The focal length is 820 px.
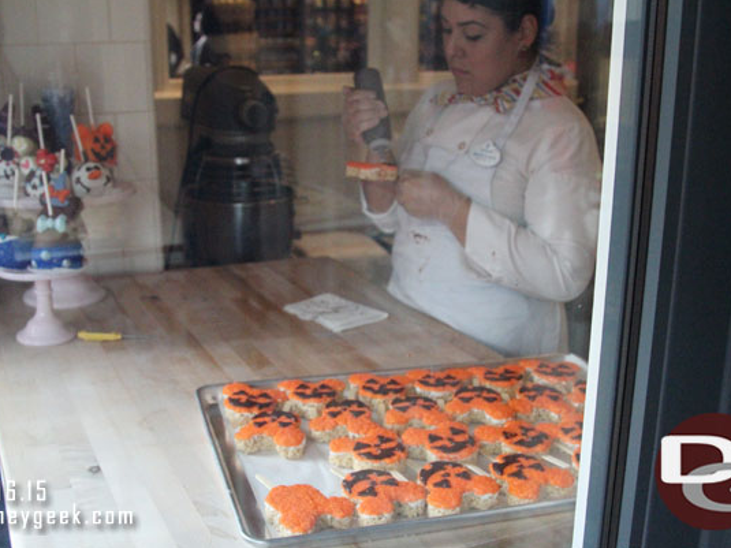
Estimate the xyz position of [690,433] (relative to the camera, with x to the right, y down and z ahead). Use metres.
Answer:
(0.19, 0.09, 0.49)

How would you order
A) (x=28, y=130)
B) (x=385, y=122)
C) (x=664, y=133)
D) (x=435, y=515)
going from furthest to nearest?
(x=385, y=122) > (x=28, y=130) > (x=435, y=515) > (x=664, y=133)

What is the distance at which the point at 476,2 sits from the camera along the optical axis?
46.7 inches

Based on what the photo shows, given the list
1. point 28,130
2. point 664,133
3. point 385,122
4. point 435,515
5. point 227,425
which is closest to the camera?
point 664,133

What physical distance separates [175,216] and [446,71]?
58 cm

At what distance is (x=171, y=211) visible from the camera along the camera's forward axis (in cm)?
158

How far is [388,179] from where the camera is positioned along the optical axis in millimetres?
1465

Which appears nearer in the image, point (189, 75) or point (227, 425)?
point (227, 425)

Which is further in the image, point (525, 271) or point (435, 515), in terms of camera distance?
point (525, 271)

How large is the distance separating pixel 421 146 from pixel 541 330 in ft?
1.58

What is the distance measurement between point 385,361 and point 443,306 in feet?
0.82

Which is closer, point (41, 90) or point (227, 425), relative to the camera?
point (227, 425)

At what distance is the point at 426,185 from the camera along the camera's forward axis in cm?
139

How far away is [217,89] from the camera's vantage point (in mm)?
1721

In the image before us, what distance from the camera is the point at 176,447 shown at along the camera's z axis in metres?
0.84

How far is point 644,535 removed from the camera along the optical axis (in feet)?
1.62

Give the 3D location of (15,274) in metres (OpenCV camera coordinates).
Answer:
(-0.44, 0.00, 1.02)

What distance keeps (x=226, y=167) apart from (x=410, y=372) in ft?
2.64

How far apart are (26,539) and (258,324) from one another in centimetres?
67

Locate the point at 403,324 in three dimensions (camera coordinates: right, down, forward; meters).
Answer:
(0.06, 0.08, 1.26)

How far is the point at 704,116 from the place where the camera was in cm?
43

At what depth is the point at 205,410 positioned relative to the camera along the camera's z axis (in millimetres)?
921

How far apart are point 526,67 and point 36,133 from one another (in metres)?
0.73
